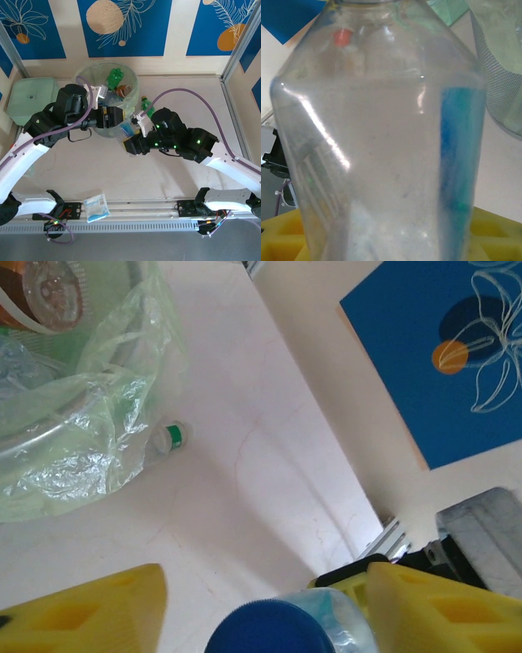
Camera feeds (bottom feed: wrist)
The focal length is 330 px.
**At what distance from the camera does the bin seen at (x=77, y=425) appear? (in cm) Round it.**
15 centimeters

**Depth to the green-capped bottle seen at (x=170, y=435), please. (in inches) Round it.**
17 inches

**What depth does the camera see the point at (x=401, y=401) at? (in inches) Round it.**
27 inches

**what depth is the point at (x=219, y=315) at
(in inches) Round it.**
26 inches

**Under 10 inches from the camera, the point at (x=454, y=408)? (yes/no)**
No

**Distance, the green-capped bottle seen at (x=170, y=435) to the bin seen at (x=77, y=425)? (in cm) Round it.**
30 centimeters

